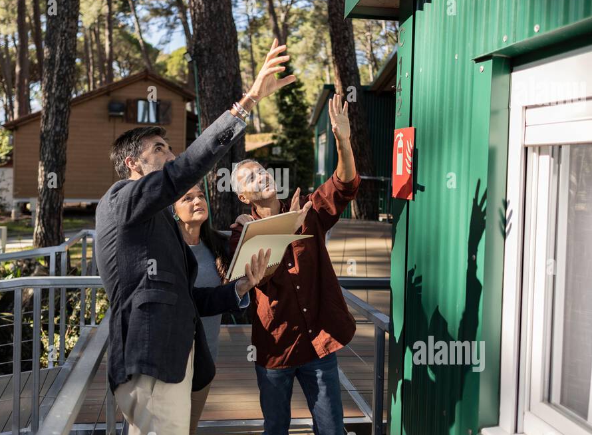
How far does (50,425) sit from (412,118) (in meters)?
2.35

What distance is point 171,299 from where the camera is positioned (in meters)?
2.22

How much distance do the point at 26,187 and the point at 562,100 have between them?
21.6m

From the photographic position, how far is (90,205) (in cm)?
2345

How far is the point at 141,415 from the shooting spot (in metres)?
2.20

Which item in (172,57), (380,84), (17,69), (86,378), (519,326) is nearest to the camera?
(86,378)

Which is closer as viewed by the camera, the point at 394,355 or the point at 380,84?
the point at 394,355

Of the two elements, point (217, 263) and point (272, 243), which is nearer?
point (272, 243)

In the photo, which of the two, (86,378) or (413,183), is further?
(413,183)

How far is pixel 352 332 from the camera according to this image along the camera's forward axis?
3.03 metres

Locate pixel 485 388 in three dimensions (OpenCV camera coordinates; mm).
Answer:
(675, 610, 2542)

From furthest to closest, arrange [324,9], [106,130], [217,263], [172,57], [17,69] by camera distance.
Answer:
[172,57] > [324,9] > [17,69] > [106,130] > [217,263]

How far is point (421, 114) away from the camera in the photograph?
327 cm

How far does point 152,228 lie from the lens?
221 cm

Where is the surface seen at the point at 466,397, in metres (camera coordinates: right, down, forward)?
(0.63, 0.67, 2.66)

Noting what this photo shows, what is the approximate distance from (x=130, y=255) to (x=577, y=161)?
1423 millimetres

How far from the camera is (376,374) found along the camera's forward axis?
3418 mm

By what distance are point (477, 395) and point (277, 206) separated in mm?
1114

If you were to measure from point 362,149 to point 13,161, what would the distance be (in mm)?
12672

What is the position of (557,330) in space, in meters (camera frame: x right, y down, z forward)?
(0.85, 0.37, 2.32)

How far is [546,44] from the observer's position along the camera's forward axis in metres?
2.27

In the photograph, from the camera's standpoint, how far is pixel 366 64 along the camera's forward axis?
4378 centimetres

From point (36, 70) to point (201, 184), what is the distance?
3735 cm
